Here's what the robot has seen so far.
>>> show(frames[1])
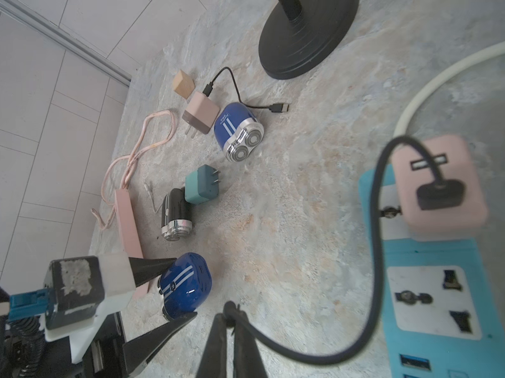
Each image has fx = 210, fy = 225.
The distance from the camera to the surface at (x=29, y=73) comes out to fifty-two centimetres.
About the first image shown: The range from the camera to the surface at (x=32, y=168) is fifty-two centimetres.
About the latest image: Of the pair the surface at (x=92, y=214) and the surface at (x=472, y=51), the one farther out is the surface at (x=92, y=214).
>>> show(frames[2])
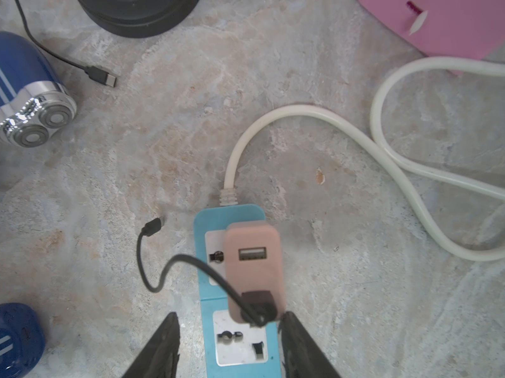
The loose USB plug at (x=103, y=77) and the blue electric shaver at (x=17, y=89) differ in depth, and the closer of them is the blue electric shaver.
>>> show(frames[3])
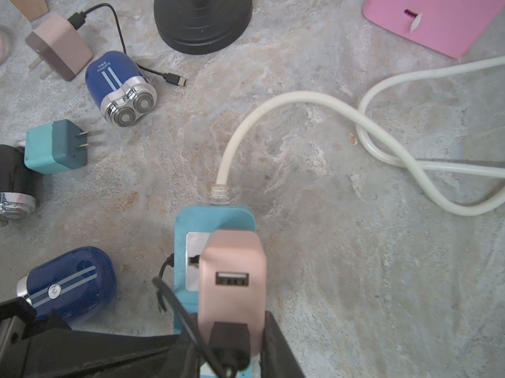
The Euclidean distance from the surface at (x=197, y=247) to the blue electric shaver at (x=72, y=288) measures twelve centimetres.
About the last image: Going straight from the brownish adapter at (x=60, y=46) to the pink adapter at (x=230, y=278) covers twenty-nine centimetres.
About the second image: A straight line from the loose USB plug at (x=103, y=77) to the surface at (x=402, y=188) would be twenty-six centimetres long.
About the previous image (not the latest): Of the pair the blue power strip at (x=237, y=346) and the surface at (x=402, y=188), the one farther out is the surface at (x=402, y=188).
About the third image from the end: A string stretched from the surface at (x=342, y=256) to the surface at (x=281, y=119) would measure sixteen centimetres.
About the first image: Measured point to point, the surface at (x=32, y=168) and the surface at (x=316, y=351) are seventy-seven centimetres apart.
